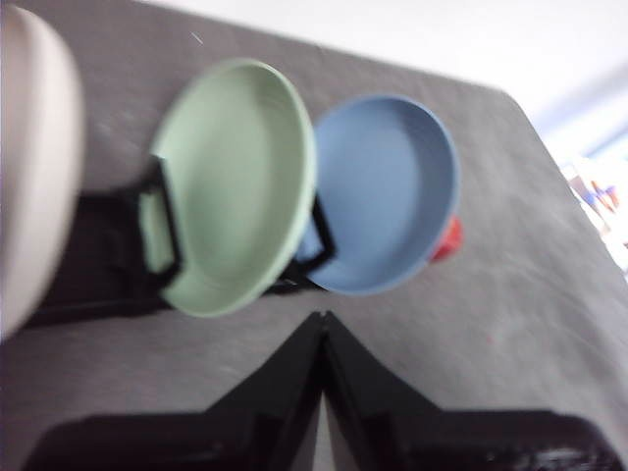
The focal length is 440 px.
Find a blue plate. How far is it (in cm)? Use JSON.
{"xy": [383, 191], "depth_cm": 45.1}
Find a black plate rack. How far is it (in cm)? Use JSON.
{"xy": [109, 246], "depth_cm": 38.3}
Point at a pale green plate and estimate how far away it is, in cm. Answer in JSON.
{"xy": [236, 181], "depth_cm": 36.1}
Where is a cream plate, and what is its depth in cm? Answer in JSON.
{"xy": [29, 167], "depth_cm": 19.4}
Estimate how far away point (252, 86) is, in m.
0.34
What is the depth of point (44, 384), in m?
0.32
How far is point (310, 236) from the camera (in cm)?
47.2
